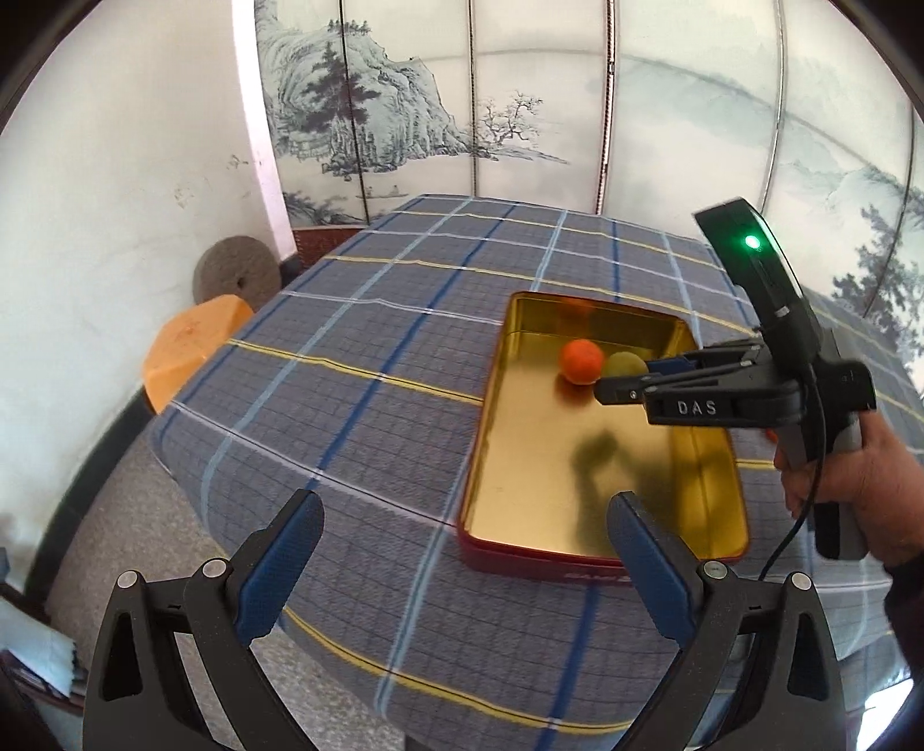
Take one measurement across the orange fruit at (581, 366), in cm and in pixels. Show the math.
True size: about 3.9 cm
Edges: (581, 339), (581, 385)
Apparent size = 385 - 339 = 46 px
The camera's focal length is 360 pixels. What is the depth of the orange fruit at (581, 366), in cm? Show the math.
Depth = focal length * true size / apparent size = 360 * 3.9 / 46 = 30.5 cm
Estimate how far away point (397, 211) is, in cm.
65.4
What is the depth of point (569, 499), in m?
0.23
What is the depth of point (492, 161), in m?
1.03
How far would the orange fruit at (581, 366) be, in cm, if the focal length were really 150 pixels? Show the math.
Depth = focal length * true size / apparent size = 150 * 3.9 / 46 = 12.7 cm
